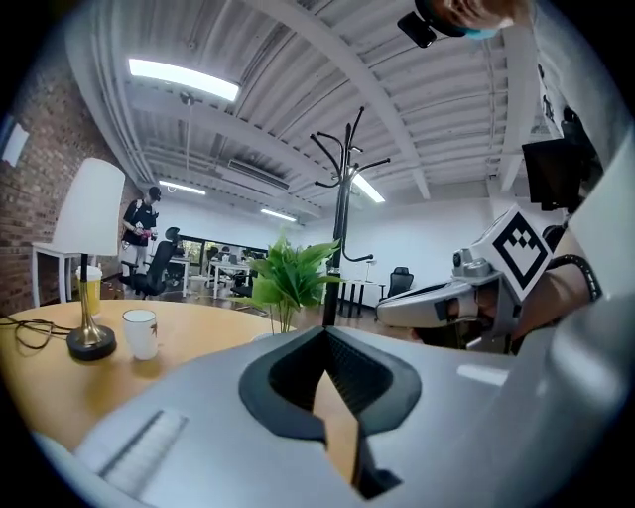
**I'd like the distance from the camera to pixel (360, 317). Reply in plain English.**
The image puts pixel (360, 317) at a depth of 301 centimetres.

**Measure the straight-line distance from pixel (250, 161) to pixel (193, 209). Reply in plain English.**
The 3D distance between pixel (250, 161) and pixel (193, 209) comes to 273 centimetres.

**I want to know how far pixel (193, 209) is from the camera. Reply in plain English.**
Looking through the camera, pixel (193, 209) is about 370 centimetres away.

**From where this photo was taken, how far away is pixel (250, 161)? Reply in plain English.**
The image puts pixel (250, 161) at a depth of 274 centimetres.

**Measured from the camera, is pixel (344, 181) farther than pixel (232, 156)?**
nope

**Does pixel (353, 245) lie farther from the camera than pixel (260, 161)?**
yep

